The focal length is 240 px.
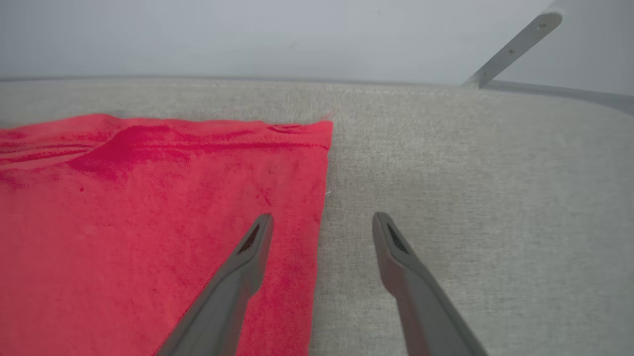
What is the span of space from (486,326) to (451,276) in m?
0.03

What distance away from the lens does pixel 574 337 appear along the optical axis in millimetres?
141

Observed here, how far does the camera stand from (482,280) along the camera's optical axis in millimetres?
143

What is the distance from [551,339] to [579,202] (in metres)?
0.09

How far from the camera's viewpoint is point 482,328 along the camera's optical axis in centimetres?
13.8

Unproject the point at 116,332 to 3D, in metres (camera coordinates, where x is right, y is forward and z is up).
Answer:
(-0.112, 0.131, -0.088)

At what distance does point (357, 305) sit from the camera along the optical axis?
13.5 cm

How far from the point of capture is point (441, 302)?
6.5 centimetres

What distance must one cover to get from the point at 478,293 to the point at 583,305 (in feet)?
0.25

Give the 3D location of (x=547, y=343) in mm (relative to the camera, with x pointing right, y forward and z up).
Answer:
(141, 138, -101)

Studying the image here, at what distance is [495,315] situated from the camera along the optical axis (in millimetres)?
139

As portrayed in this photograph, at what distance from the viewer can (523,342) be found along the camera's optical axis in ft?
0.45

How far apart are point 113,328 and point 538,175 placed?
0.28 metres

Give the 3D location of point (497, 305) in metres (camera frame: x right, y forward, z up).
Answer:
(0.108, 0.140, -0.077)

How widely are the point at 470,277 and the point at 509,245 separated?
1.32 inches

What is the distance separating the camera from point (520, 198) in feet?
0.52

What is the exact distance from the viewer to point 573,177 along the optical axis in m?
0.17

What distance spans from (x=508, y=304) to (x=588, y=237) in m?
0.08
